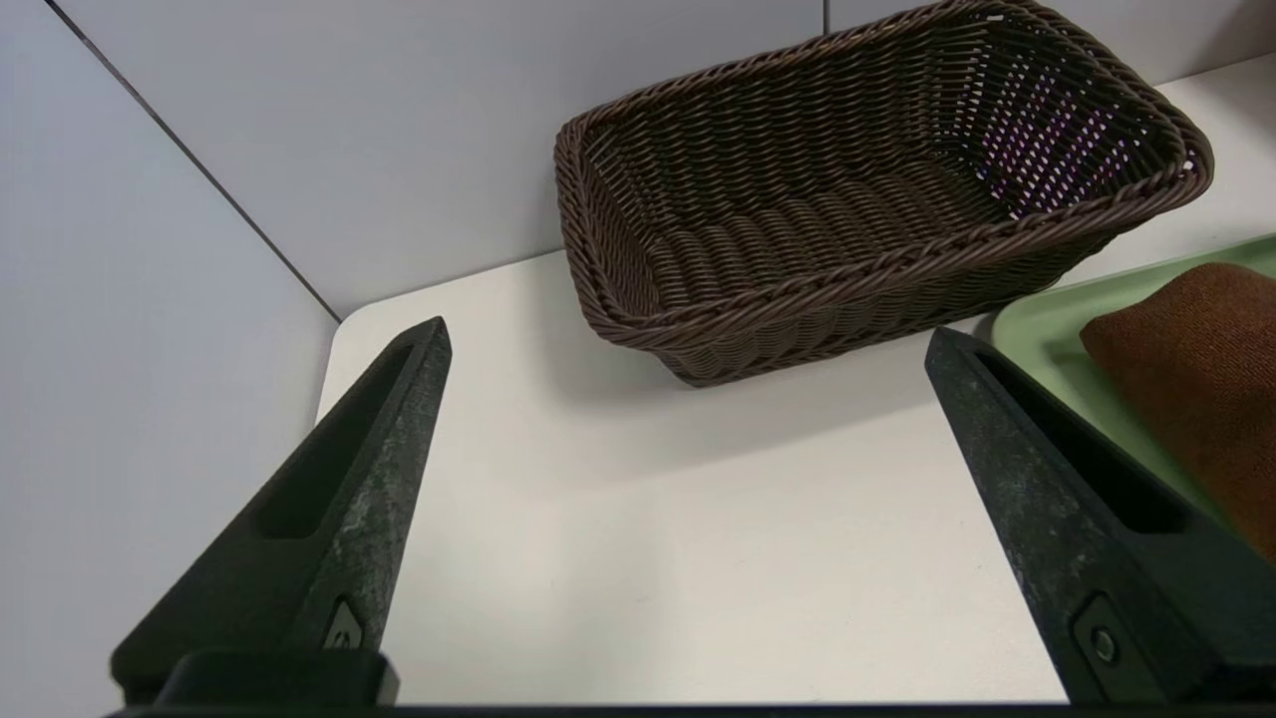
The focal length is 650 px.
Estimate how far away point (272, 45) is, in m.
0.359
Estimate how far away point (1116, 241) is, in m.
0.382
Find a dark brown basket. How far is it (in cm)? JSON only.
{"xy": [856, 200], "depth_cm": 43.7}
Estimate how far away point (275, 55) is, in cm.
36.3
